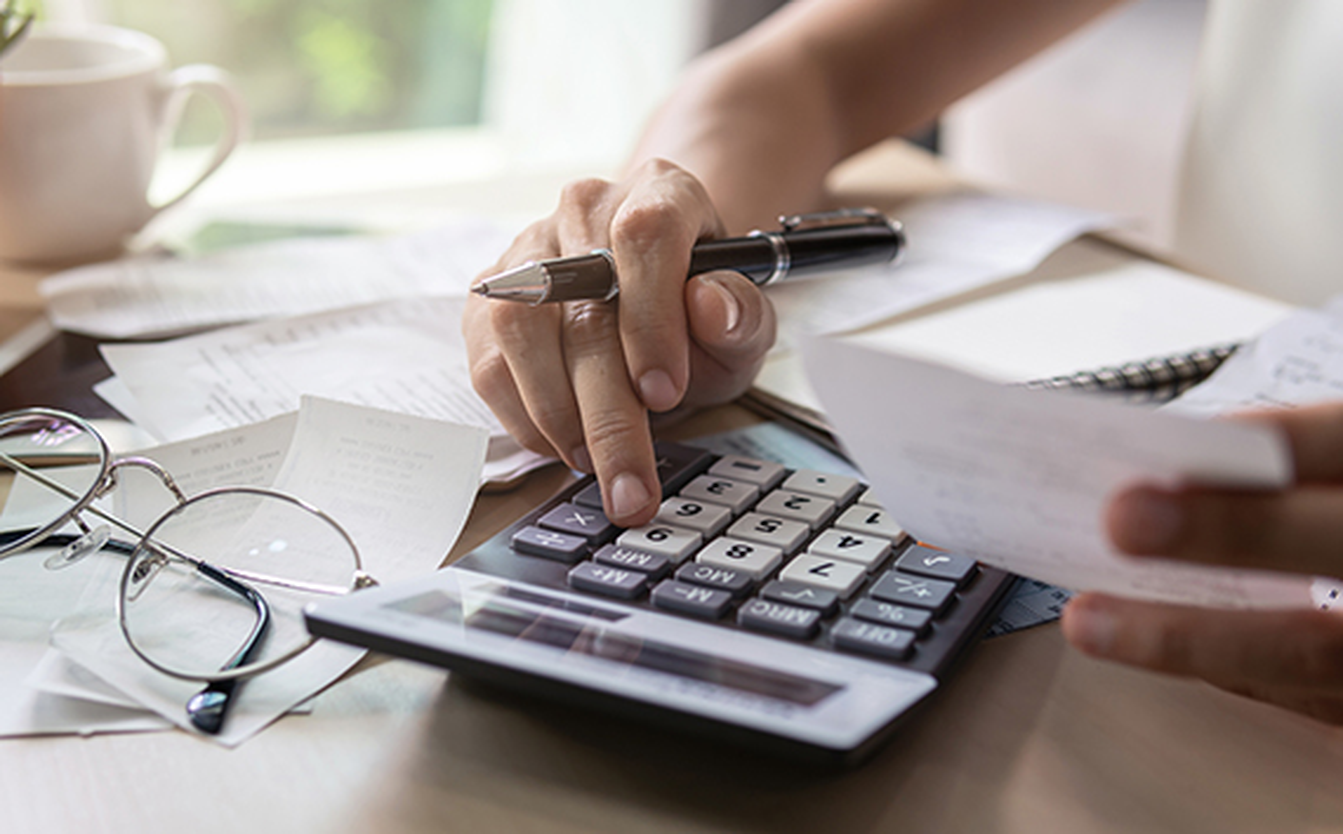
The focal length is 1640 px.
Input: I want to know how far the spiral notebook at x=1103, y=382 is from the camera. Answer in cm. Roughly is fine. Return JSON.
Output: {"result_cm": 49}
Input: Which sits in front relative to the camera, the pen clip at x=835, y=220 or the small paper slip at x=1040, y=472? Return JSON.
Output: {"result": "small paper slip"}
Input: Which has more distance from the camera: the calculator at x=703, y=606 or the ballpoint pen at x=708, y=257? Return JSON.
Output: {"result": "ballpoint pen"}
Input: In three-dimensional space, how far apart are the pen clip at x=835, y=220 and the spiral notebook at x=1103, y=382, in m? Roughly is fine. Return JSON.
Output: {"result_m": 0.11}
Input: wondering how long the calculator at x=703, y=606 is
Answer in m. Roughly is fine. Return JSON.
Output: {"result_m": 0.15}
